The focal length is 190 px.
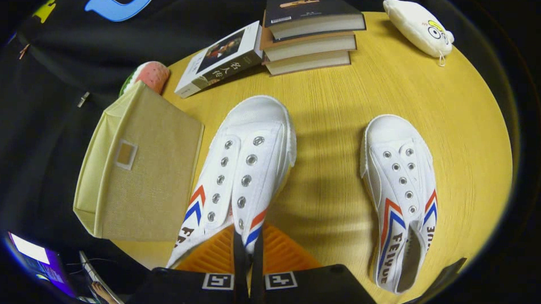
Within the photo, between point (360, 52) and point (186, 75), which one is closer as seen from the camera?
point (360, 52)

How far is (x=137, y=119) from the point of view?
0.724 feet

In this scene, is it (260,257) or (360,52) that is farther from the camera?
(360,52)

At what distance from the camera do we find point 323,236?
21.1 cm

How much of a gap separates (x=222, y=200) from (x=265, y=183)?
0.130ft

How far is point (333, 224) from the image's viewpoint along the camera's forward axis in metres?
0.213

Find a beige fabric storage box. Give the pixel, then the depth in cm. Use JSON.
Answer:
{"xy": [136, 171], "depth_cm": 21.7}

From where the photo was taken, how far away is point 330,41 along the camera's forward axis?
252mm

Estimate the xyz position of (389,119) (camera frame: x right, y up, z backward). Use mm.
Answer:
(147, 45, -191)

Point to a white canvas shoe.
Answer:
[244, 165]

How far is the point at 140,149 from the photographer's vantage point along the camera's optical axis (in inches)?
8.91

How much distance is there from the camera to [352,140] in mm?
245

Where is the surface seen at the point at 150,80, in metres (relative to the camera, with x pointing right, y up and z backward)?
(-0.394, 0.278, -0.486)

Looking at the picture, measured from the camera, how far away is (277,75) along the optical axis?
1.170 ft

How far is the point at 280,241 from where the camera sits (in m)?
0.111

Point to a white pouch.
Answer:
(418, 26)

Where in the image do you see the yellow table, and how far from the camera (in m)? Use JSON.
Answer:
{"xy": [330, 108], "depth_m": 0.280}

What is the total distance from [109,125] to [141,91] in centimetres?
20.4

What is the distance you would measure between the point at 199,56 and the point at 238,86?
8.88 inches

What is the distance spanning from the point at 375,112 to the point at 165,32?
82.8 centimetres

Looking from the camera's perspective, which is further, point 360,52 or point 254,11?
point 254,11
